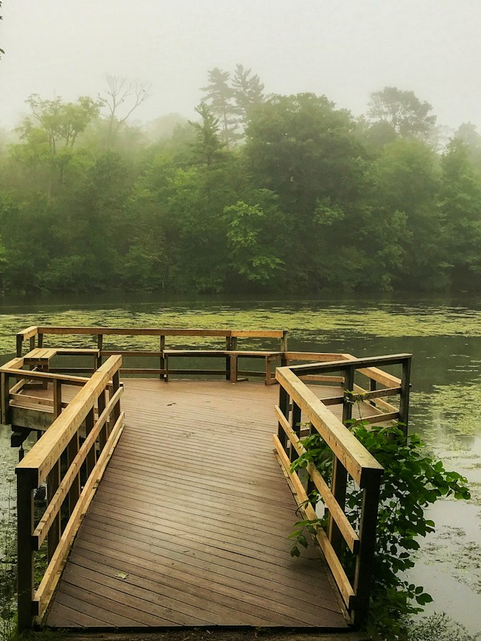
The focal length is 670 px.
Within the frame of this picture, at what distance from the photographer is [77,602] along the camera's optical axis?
3852 mm

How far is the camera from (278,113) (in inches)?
1761

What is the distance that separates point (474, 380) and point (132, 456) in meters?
10.3

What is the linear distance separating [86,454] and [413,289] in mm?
43824

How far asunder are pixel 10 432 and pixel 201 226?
32.5 m

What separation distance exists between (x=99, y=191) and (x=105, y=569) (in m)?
39.3

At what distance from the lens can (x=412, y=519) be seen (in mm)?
4216

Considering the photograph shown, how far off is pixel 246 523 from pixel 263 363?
47.0ft

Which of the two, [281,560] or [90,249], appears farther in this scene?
[90,249]

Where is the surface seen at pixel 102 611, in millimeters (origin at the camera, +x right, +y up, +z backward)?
(-770, -1614, -3769)

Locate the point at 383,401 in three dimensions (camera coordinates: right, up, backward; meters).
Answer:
(1.66, -0.93, -8.00)

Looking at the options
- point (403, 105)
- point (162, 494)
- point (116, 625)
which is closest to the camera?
point (116, 625)

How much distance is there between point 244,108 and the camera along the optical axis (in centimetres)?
6389

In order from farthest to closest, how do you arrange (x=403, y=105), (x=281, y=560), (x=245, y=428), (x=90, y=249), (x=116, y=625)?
(x=403, y=105), (x=90, y=249), (x=245, y=428), (x=281, y=560), (x=116, y=625)

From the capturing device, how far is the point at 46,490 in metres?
8.03

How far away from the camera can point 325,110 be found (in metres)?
45.6

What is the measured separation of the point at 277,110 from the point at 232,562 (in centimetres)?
4353

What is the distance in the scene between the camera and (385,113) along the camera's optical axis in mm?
74924

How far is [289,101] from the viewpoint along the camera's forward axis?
45.7 meters

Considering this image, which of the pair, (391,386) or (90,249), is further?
(90,249)

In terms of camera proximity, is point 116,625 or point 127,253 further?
point 127,253

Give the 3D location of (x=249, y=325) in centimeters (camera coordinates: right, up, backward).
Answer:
(28, -14, -2331)

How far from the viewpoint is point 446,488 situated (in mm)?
4114
